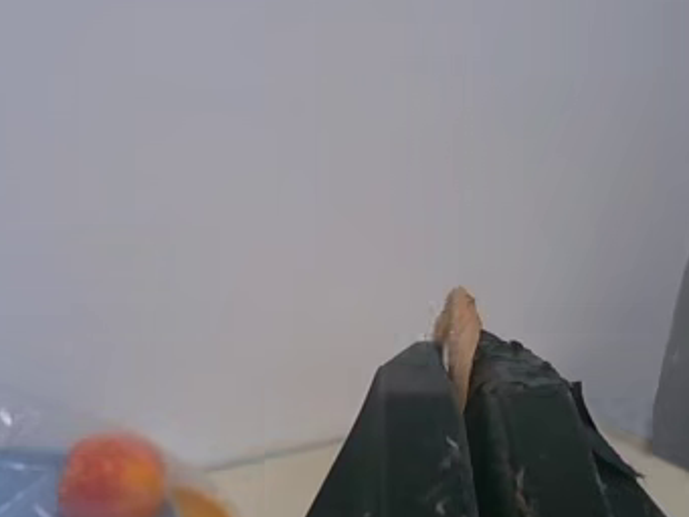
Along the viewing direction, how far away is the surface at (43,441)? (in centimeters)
Maybe 56.6 cm.
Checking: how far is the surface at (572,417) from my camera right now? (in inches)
Roughly 2.9 in.
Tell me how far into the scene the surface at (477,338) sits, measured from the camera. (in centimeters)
Around 9.5 cm.
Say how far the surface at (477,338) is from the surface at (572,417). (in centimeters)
My estimate is 2.3 cm.
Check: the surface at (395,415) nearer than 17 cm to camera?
Yep
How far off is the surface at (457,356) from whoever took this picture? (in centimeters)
Roughly 9.1 cm from the viewpoint.
